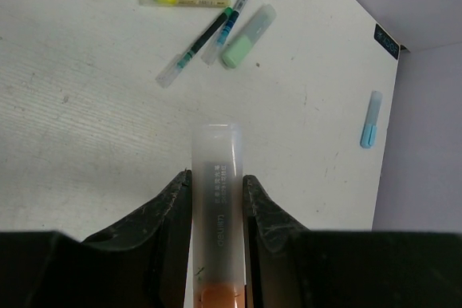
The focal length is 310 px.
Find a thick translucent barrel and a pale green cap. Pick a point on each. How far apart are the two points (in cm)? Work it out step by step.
Thick translucent barrel: at (216, 147), depth ≈ 14.0 cm
Pale green cap: at (236, 53), depth ≈ 39.7 cm
Offset in the image plane ≈ 11.8 cm
Depth offset = 39.7 - 14.0 = 25.7 cm
Total distance = √(offset in the image plane² + depth offset²) = √(11.8² + 25.7²) = 28.3 cm
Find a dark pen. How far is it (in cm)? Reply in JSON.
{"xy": [195, 47], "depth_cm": 37.2}
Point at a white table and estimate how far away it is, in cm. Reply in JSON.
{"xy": [77, 111], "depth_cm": 30.2}
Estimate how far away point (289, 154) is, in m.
0.486
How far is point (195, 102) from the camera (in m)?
0.381
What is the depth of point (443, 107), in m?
0.647
